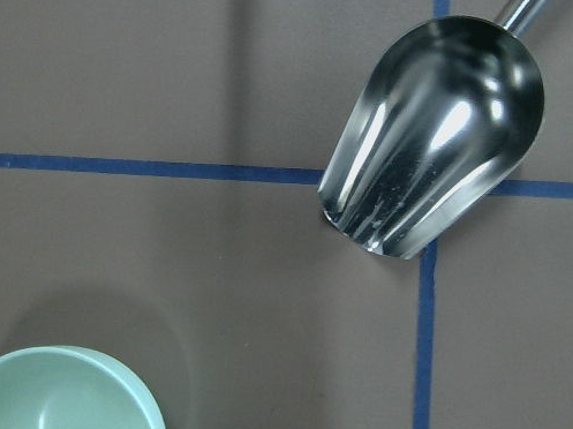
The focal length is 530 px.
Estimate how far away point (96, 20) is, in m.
0.370
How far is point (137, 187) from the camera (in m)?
0.361
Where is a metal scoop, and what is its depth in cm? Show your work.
Pixel: (446, 117)
Edges: (406, 34), (542, 105)
Size in pixels = √((542 − 406)² + (105 − 34)²) = 153 px
Physical size ≈ 8.4 cm
Distance from the camera = focal length × physical size / size in pixels = 530 × 8.4 / 153 = 29.1 cm
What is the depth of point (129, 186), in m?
0.361
